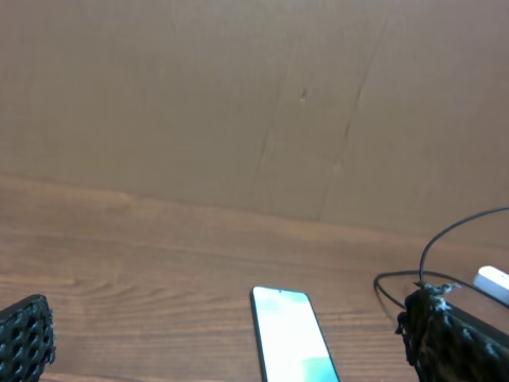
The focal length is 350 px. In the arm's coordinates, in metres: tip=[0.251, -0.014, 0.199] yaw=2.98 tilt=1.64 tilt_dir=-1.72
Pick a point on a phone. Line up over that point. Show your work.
Phone: pixel (290, 339)
Spot straight below the gripper: below the image
Gap right in the image ≈ 0.122 m
Gap up in the image ≈ 0.204 m
Image right, in the arm's axes = (cos(yaw), sin(yaw)) = (cos(2.98), sin(2.98)) = (-0.987, 0.161)
Image up, in the arm's axes = (-sin(yaw), cos(yaw)) = (-0.161, -0.987)
Move = gap right × image right + gap up × image up = 0.122 × (-0.987, 0.161) + 0.204 × (-0.161, -0.987) = (-0.153, -0.182) m
Target = tip + move = (0.251, -0.014) + (-0.153, -0.182) = (0.098, -0.196) m
Distance to move = √((-0.153)² + (-0.182)²) = 0.238 m
Already lined up (within 0.02 m)? 0.238 ≥ 0.02, so no
